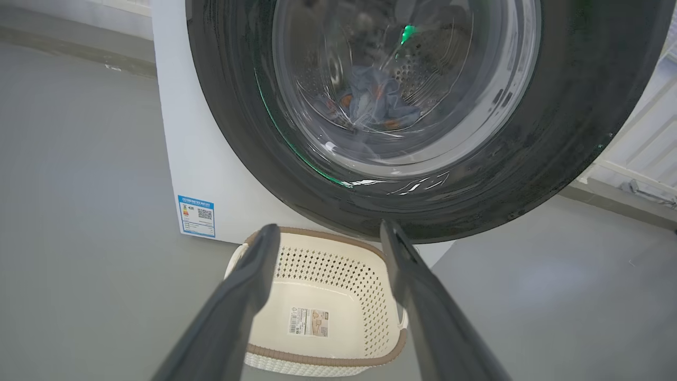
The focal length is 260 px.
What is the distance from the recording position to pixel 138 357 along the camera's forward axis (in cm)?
37.5

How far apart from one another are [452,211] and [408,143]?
0.133 m

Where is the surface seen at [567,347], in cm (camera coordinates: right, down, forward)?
(56.9, 40.2, 60.3)

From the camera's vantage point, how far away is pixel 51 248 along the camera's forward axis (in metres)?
0.451

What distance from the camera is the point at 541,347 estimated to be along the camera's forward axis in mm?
585

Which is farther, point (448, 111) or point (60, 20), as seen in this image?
point (60, 20)

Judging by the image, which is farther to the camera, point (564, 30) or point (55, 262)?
point (55, 262)

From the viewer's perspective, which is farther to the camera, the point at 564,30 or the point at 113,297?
the point at 113,297

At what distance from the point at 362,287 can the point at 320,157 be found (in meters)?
0.308

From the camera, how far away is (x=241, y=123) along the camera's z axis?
0.346 metres

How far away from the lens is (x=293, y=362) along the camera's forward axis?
1.035 feet

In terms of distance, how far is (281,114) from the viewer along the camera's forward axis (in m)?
0.359

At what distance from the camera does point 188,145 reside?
1.324ft

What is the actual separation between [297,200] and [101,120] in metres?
0.725

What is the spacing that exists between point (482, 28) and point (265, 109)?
0.990 ft

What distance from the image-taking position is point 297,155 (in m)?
0.380

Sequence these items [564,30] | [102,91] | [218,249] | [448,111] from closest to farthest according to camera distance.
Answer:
[564,30]
[448,111]
[218,249]
[102,91]

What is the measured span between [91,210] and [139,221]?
101 millimetres

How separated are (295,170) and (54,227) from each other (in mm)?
517

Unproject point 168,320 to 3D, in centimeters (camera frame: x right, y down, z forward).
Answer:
(-28.6, 22.9, 42.7)

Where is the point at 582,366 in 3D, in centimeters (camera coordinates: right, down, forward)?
(58.4, 43.1, 57.0)

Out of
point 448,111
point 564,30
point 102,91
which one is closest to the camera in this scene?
point 564,30

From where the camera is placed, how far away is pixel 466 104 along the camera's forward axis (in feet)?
1.251
